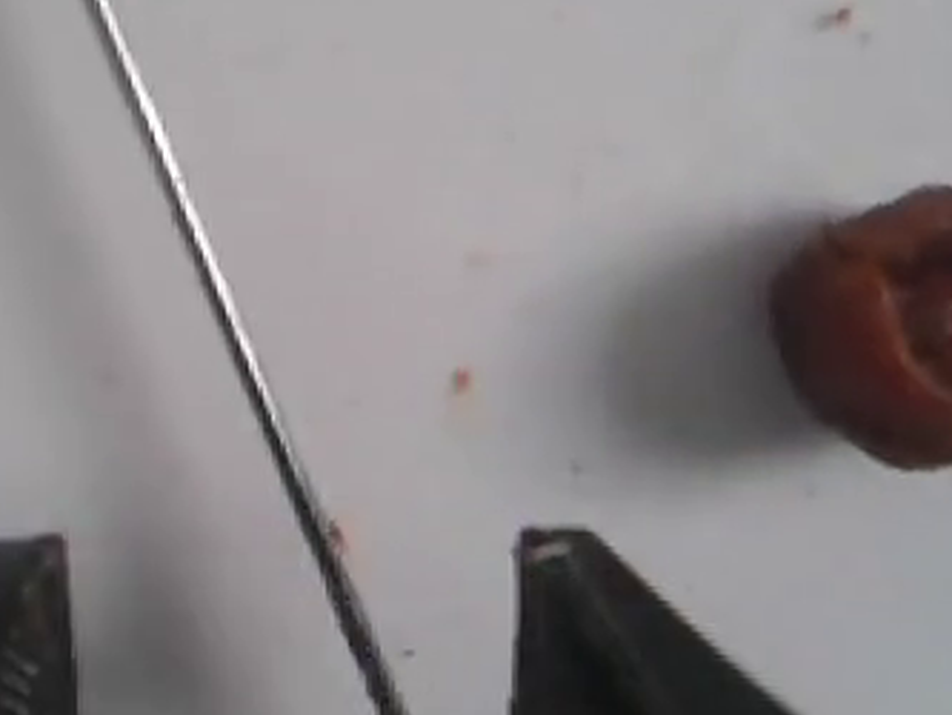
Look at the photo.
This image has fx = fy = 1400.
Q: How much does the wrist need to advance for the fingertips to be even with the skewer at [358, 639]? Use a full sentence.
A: Ignoring sideways offset, the skewer at [358, 639] is ahead of the fingertips along the gripper's pointing direction by 25mm.
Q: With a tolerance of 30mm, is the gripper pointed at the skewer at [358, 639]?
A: yes
